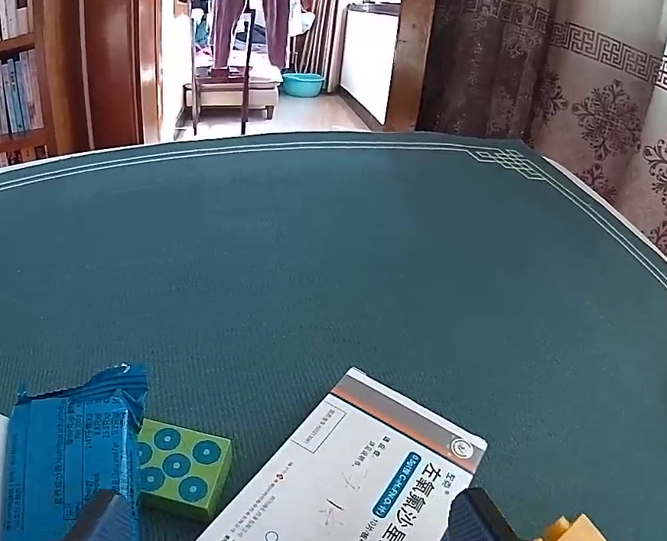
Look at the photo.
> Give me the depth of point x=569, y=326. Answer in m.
0.266
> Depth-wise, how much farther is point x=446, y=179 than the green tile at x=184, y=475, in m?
0.268
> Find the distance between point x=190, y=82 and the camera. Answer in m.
2.935
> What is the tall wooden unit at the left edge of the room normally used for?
Holding books
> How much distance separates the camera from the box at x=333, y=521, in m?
0.131
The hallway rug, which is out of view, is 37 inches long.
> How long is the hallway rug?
37 inches
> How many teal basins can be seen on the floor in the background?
There is one teal basin.
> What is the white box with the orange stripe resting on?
It is lying on the dark green tabletop.
